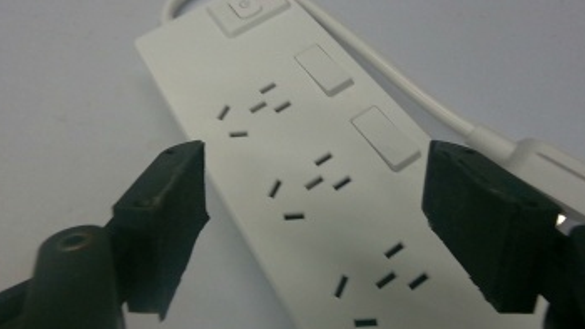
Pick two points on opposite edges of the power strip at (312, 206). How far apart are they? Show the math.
Physical span ≈ 8.6 cm
Endpoints: (250, 246), (427, 135)
Span in the image = √((427 - 250)² + (246 - 135)²) = 209 px
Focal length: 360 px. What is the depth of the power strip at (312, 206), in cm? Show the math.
Depth = focal length · physical span / span in the image = 360 · 8.6 / 209 = 14.8 cm
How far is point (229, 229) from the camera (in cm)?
16.6
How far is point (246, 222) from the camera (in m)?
0.14
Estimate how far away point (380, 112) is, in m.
0.16
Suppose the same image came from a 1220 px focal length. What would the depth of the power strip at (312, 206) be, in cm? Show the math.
Depth = focal length · physical span / span in the image = 1220 · 8.6 / 209 = 50.2 cm
